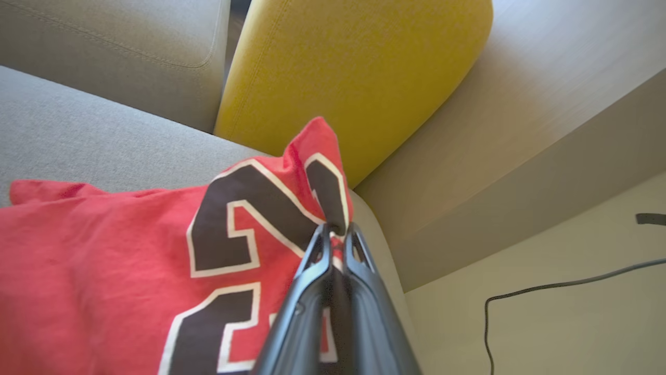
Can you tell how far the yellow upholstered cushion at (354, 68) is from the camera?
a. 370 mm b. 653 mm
a.
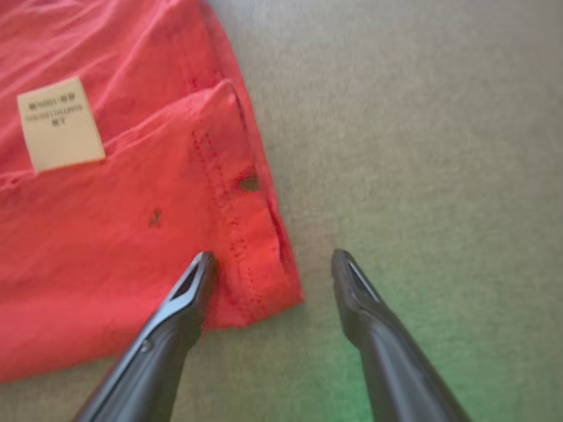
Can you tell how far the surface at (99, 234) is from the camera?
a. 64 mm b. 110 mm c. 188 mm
b.
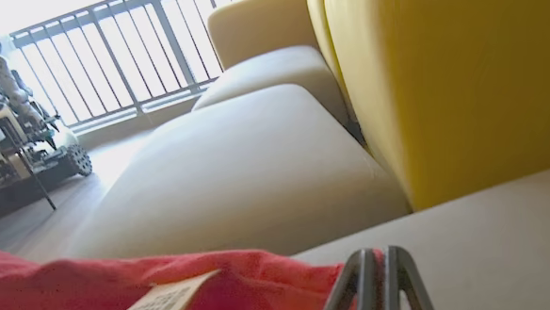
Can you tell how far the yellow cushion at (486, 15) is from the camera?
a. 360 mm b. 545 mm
b.
